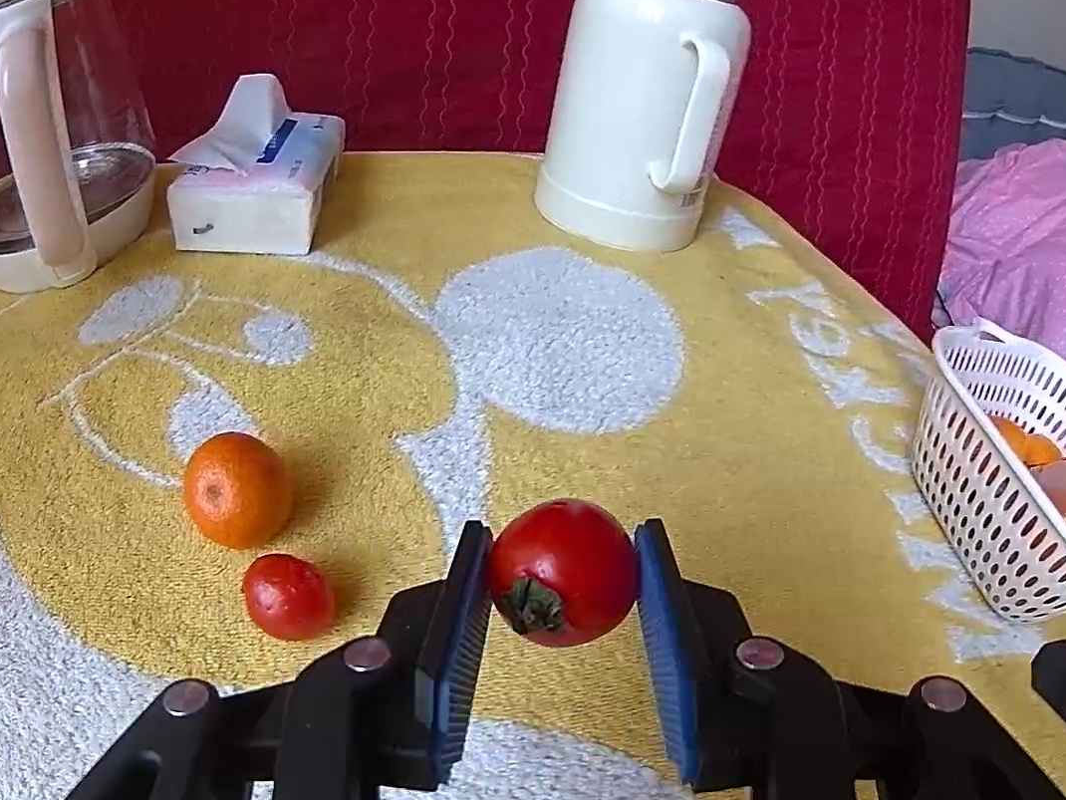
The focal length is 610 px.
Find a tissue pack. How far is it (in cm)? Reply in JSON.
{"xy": [261, 183], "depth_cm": 30.8}
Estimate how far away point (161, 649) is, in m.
0.155
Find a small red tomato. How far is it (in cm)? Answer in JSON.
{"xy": [288, 597], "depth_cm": 16.4}
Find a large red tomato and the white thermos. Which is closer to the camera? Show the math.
Large red tomato: at (563, 572), depth ≈ 10.6 cm
White thermos: at (650, 73), depth ≈ 33.9 cm
Comparison: 10.6 < 33.9
Closer: large red tomato
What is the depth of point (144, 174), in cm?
31.3
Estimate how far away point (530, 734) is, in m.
0.164
